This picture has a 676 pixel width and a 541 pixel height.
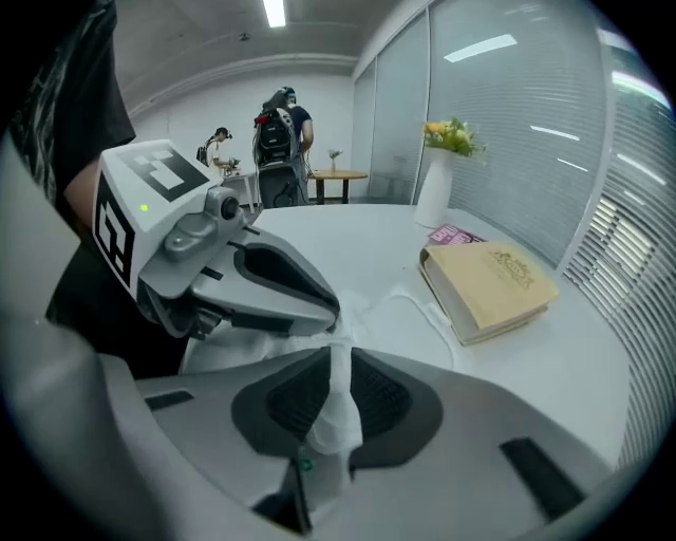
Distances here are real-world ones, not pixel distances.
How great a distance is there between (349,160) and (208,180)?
3522 mm

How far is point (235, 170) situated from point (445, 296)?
12.887ft

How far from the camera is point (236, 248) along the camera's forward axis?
0.353 feet

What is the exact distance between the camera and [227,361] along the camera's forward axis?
0.147m

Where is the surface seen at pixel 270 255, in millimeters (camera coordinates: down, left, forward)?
(-13, 60, 131)

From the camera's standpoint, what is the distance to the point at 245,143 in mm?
2465

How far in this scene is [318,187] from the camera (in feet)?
5.989

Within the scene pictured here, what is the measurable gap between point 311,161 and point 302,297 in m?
3.558

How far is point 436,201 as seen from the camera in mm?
416

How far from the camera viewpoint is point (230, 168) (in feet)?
8.344

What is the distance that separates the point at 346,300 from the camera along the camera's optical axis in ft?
0.731

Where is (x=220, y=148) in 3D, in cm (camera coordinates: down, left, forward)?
(-256.8, 254.5, 240.0)

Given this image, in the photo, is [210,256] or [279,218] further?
[279,218]

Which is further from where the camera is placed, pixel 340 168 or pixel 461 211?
pixel 340 168

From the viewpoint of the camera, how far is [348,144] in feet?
8.739

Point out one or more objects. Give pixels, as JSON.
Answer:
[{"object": "tan book", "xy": [492, 280]}, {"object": "white wet wipe", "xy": [339, 420]}]

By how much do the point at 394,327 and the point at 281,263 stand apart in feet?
0.507

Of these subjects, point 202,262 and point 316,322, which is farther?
point 316,322
